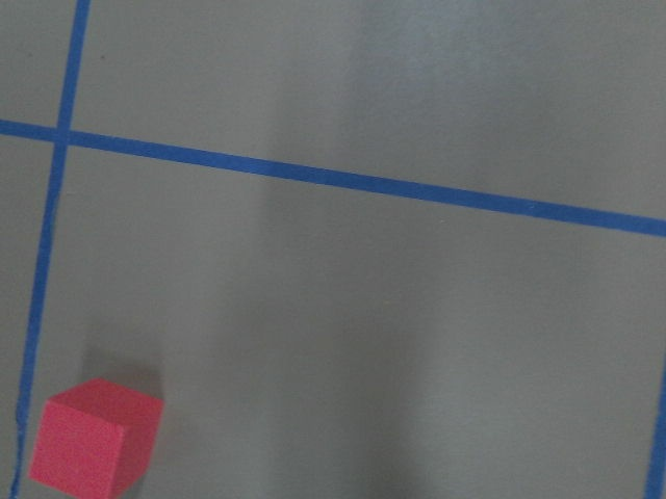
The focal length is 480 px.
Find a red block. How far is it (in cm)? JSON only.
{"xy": [98, 426], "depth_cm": 27.3}
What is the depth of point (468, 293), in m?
0.298
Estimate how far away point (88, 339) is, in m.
0.328
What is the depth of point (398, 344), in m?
0.303
